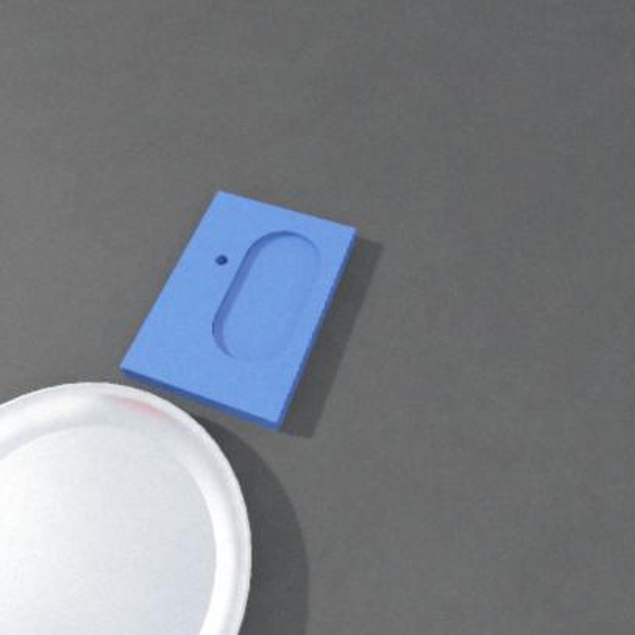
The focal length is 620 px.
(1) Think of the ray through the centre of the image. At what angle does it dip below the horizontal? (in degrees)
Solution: 60
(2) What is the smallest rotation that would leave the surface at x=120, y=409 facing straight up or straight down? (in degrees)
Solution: 37
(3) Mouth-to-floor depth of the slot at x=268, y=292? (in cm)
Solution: 0.5
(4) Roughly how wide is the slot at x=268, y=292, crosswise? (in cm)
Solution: 4.8
